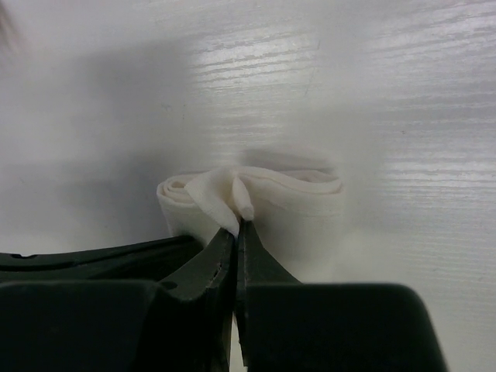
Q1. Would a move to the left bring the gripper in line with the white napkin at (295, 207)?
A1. no

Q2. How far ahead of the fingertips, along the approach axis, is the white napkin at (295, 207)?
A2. Approximately 0.007 m.

